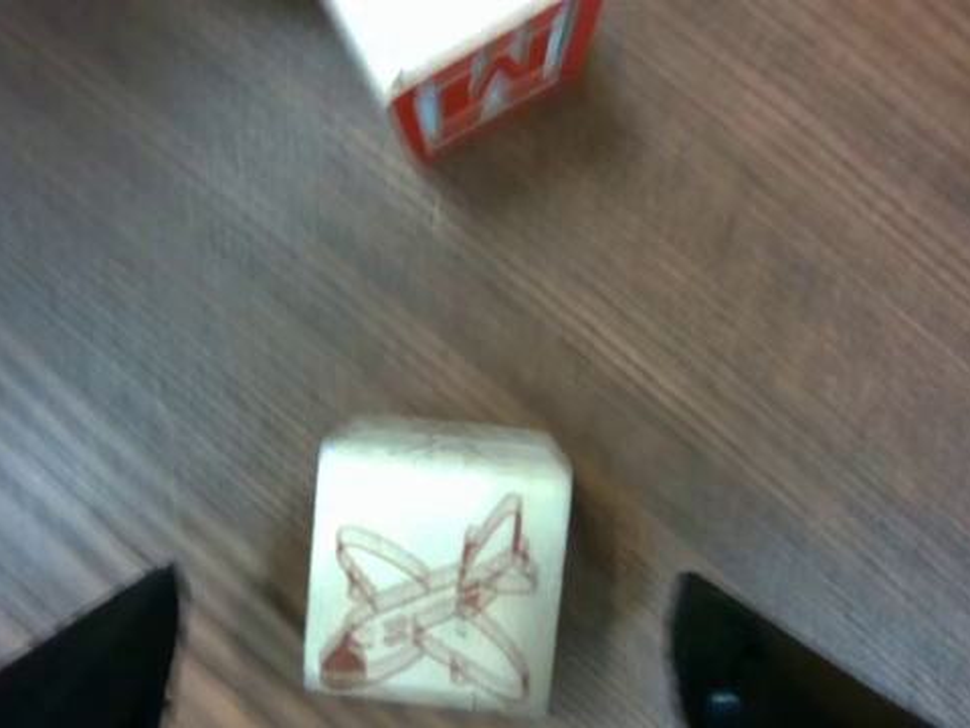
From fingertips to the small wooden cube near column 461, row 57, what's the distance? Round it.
Around 0.07 meters to the small wooden cube near column 461, row 57.

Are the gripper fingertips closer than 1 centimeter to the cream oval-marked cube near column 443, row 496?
no

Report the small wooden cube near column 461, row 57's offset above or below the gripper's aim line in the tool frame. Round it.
In gripper coordinates, the vertical correction needed to align with the small wooden cube near column 461, row 57 is 0.07 meters up.

